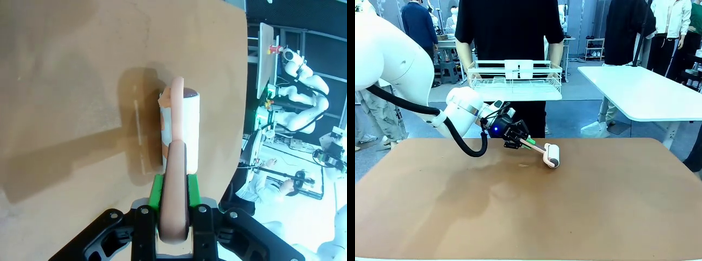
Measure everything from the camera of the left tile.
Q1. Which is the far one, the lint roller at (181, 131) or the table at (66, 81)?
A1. The lint roller

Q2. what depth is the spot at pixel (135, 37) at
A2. Roughly 172 mm

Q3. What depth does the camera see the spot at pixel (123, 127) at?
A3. Roughly 185 mm

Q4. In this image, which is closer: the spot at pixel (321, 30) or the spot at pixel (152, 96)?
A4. The spot at pixel (152, 96)

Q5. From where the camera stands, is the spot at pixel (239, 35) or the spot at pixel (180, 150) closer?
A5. The spot at pixel (180, 150)

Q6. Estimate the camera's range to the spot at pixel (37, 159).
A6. Roughly 115 mm

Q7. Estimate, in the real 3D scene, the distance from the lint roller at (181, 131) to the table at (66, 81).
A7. Roughly 103 mm

